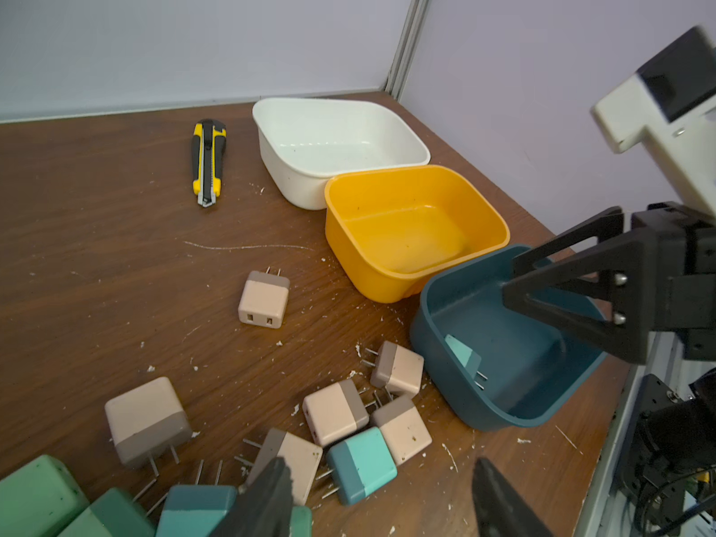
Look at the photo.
Ranking the point at (x=363, y=324) and the point at (x=87, y=27) by depth, the farther comes out as the point at (x=87, y=27).
In this image, the depth of the point at (x=264, y=93) is roughly 60.1 centimeters.
The point at (x=378, y=429) appears at a camera distance of 24.9 centimeters.
From the camera, the point at (x=367, y=391) is more distant than the point at (x=288, y=493) by 20.4 centimeters.
Measured from the camera, the point at (x=176, y=503) is 19.0 centimeters away.
